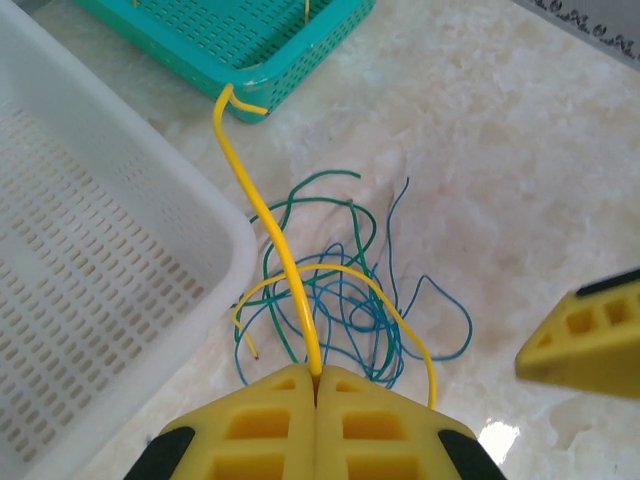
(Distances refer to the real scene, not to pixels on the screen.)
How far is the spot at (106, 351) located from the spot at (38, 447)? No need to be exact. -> around 8 cm
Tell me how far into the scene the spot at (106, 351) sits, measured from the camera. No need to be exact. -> around 30 cm
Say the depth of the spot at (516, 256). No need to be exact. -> around 34 cm
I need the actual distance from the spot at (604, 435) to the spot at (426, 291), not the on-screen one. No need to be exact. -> around 17 cm
